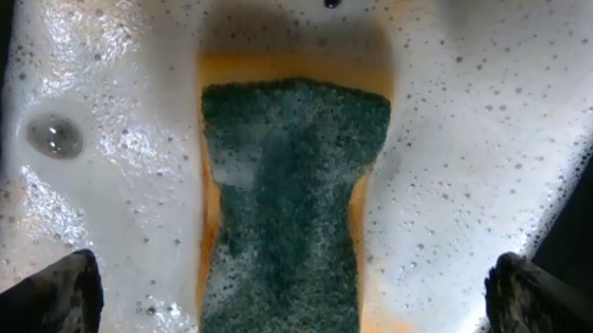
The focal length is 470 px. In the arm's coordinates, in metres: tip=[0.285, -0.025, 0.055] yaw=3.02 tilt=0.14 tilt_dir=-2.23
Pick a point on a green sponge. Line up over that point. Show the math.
Green sponge: at (292, 211)
Spot straight below the gripper: (282, 189)
Offset right in the image ≈ 0.003 m
Offset up in the image ≈ -0.007 m
Image right, in the arm's axes = (cos(yaw), sin(yaw)) = (cos(3.02), sin(3.02)) = (-0.993, 0.121)
Image up, in the arm's axes = (-sin(yaw), cos(yaw)) = (-0.121, -0.993)
Move = offset right · image right + offset up · image up = 0.003 · (-0.993, 0.121) + (-0.007) · (-0.121, -0.993) = (-0.002, 0.007) m
New position = tip + move = (0.285, -0.025) + (-0.002, 0.007) = (0.283, -0.018) m
Length of the move = √((-0.002)² + 0.007²) = 0.007 m
Lined up to begin with (within 0.02 m)? 0.007 < 0.02, so yes
